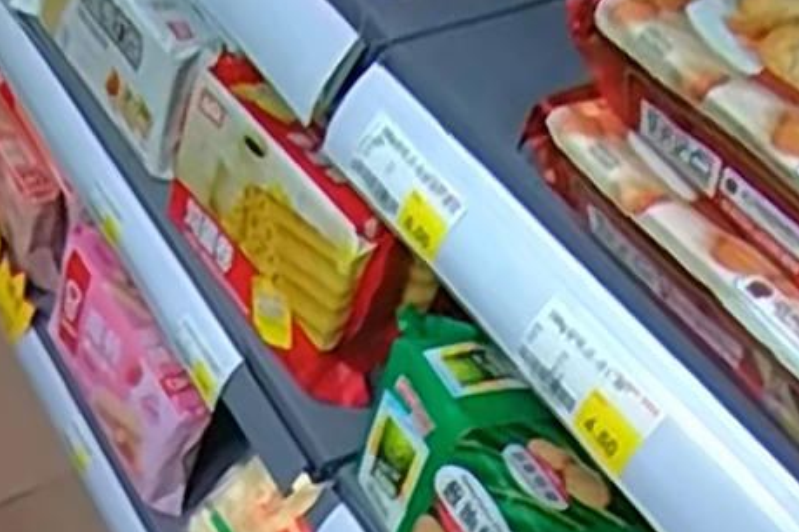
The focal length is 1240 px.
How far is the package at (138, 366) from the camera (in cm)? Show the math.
Opposite edges: (77, 217), (178, 515)
True size ≈ 30.0 cm
Size in the image = √((178 - 77)² + (515 - 217)²) = 315 px
Depth = focal length × true size / size in the image = 1240 × 30.0 / 315 = 118.1 cm
